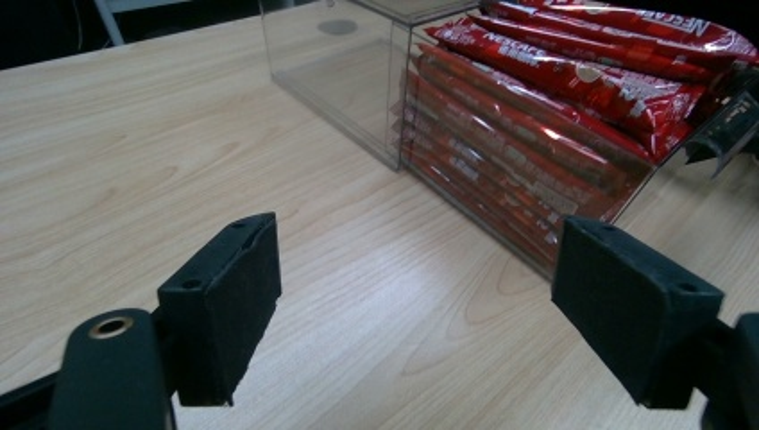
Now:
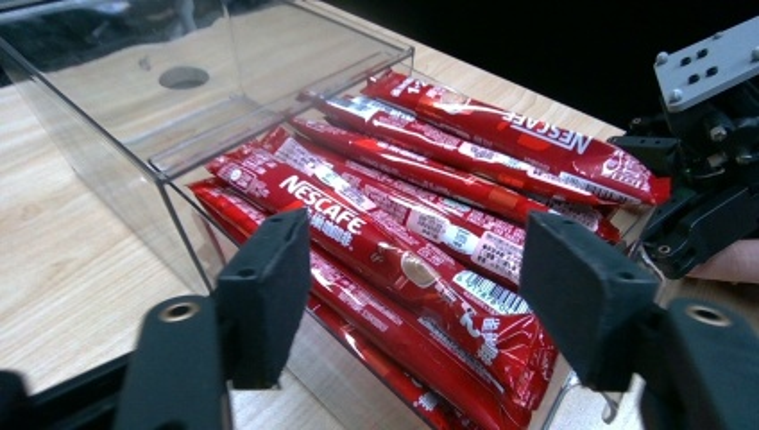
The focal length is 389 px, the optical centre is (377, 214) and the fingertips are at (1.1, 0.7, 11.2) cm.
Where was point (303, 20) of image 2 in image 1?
out of view
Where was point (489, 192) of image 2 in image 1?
[627, 52]
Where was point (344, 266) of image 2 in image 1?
[528, 82]
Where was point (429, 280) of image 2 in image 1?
[596, 76]
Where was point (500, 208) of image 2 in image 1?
[635, 63]
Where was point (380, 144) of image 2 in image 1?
[541, 28]
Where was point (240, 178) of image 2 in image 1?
[452, 35]
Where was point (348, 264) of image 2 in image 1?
[531, 81]
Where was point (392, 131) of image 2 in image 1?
[550, 20]
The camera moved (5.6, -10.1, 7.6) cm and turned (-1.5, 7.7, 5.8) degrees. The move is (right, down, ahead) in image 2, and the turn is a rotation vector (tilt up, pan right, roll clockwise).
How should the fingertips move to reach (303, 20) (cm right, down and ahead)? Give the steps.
Match in image 1: out of view, so can't triangulate
Depth ≈ 27.0 cm
Right of the camera = (x − centre x) × depth / focal length = (303 − 377) × 27.0 / 389 = -5.1 cm
Down from the camera = (y − centre y) × depth / focal length = (20 − 214) × 27.0 / 389 = -13.5 cm
Offset = (right, down, depth) − fingertips = (-5.1, -13.5, 27.0) − (1.1, 0.7, 11.2) = (-6.2, -14.2, 15.8) cm
Would closing now pinch that exact spot? no
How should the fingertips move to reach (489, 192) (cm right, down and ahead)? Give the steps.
Match in image 1: (627, 52)
Lens distortion: small
With the camera's turn undone = (627, 52) rotated by (1.5, -7.7, -5.8) degrees = (544, 31)
Shift in y = 31 − 192 = -161 px
Pixels from centre = 31 − 214 = -183 px
Depth = (focal length × move down − pixels from centre × move ahead) / shift = (389 × (-10.1) − (-183) × 7.6) / (-161) = (-3928.9 − (-1390.8)) / (-161) = -2538.1 / (-161) = 15.8 cm
Right of the camera = (x − centre x) × depth / focal length = (489 − 377) × 15.8 / 389 = 4.5 cm
Down from the camera = (y − centre y) × depth / focal length = (192 − 214) × 15.8 / 389 = -0.9 cm
Offset = (right, down, depth) − fingertips = (4.5, -0.9, 15.8) − (1.1, 0.7, 11.2) = (3.4, -1.6, 4.6) cm
Would closing now pinch that exact spot? no
